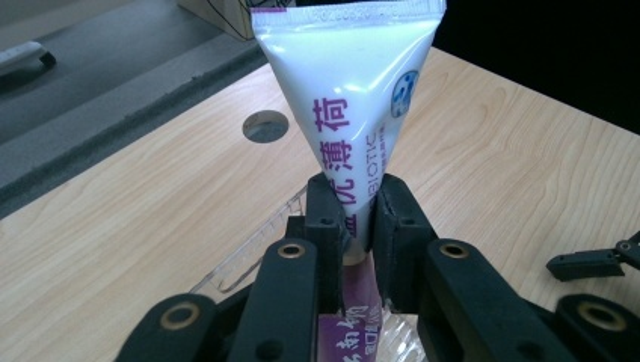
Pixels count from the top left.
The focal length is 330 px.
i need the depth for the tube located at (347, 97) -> Approximately 7.8 centimetres.
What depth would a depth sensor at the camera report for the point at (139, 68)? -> I'd estimate 140.1 centimetres.
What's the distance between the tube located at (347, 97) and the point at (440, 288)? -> They're about 4.7 centimetres apart.
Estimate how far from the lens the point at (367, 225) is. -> It's 9.6 centimetres away.
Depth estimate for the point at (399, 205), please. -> Maybe 8.5 centimetres.
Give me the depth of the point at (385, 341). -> Roughly 22.2 centimetres from the viewpoint.
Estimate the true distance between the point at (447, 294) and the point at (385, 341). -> I get 18.4 centimetres.
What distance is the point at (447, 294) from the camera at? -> It's about 6.2 centimetres away.
